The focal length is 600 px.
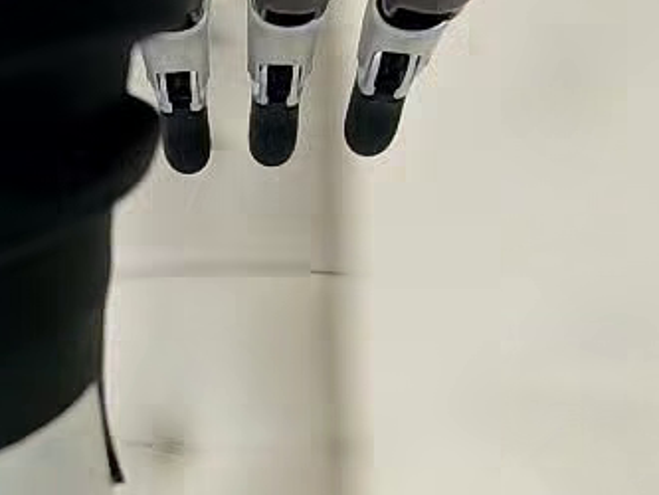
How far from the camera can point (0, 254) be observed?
0.185 ft

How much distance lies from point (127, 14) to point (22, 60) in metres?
0.011

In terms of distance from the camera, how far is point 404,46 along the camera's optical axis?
0.167m

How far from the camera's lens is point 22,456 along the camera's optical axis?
7.6 centimetres

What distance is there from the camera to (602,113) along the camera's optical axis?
37.1cm

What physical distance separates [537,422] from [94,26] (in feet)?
1.243

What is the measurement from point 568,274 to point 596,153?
72 mm

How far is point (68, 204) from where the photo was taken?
0.194ft

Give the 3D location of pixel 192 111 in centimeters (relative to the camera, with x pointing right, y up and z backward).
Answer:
(-4.0, 4.0, -17.1)

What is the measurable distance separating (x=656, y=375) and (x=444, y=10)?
0.253m

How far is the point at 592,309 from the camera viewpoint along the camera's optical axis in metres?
0.358

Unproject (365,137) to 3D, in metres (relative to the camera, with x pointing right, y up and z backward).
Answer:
(0.012, 0.039, -0.210)

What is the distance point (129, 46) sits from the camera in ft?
0.195

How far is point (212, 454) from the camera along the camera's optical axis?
1.918 ft

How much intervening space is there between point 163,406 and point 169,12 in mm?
599

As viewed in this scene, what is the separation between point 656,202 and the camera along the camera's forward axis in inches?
13.05

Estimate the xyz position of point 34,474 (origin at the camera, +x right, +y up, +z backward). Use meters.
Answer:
(-0.040, -0.031, -0.078)
